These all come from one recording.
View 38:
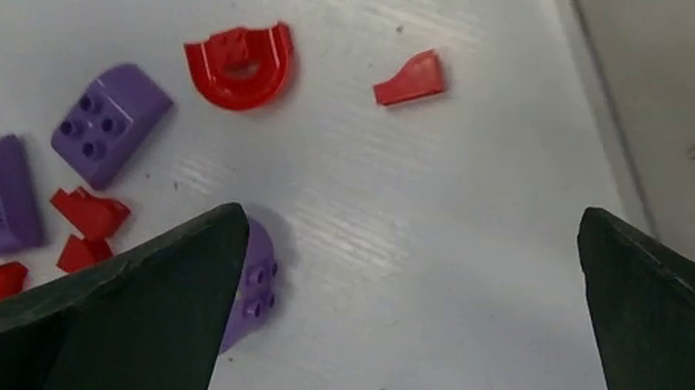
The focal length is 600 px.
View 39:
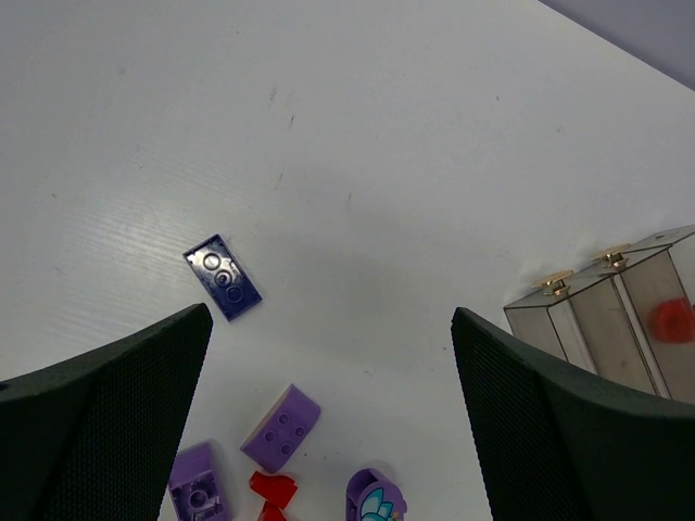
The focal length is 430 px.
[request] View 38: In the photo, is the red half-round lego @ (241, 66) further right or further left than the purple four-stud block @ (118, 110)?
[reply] right
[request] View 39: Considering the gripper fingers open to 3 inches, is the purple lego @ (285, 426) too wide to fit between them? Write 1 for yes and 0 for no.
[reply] 0
